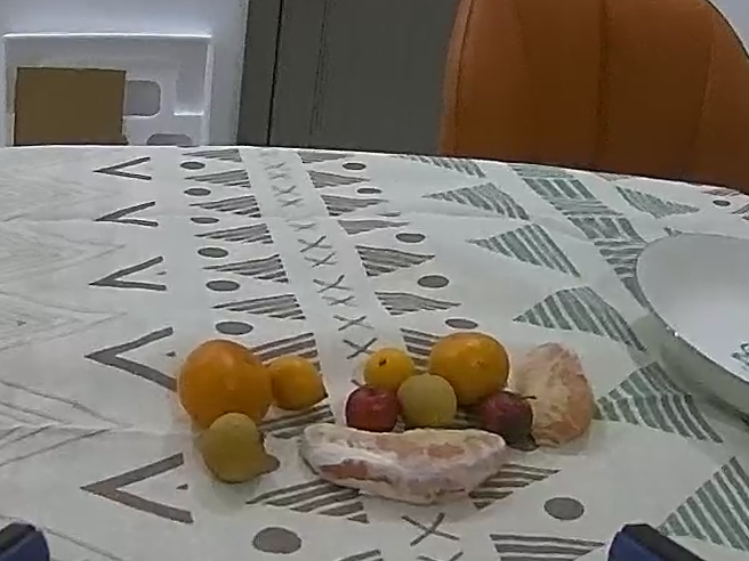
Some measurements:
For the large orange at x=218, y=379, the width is 4.0 cm.
